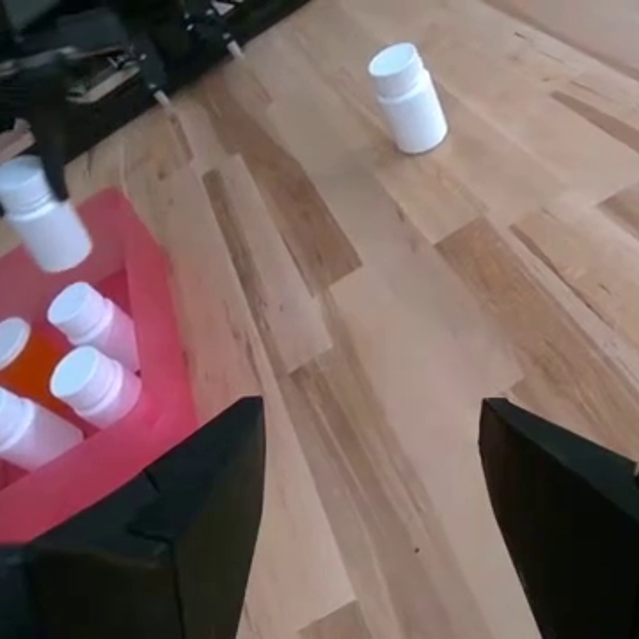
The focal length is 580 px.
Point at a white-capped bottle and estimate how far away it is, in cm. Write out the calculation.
Pixel: (96, 384)
Edges: (75, 411), (115, 361)
Apparent size = √((115 - 75)² + (411 - 361)²) = 64 px
Real size ≈ 3.7 cm
Distance from the camera = focal length · real size / apparent size = 580 · 3.7 / 64 = 33.5 cm
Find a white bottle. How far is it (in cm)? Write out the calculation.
Pixel: (45, 220)
Edges: (5, 164), (75, 265)
Apparent size = √((75 - 5)² + (265 - 164)²) = 123 px
Real size ≈ 7.6 cm
Distance from the camera = focal length · real size / apparent size = 580 · 7.6 / 123 = 35.8 cm
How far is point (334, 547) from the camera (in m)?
0.293
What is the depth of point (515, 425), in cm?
9.1
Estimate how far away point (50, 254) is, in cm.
39.0
